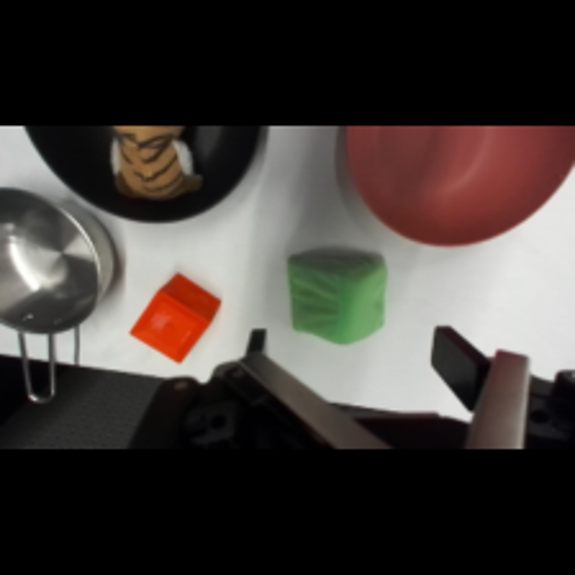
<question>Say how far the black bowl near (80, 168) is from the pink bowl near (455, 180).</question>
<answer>~32cm.</answer>
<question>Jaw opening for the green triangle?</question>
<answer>~9cm.</answer>
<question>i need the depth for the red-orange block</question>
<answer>~29cm.</answer>
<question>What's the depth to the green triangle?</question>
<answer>~29cm.</answer>
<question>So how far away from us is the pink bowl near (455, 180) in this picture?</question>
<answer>~29cm.</answer>
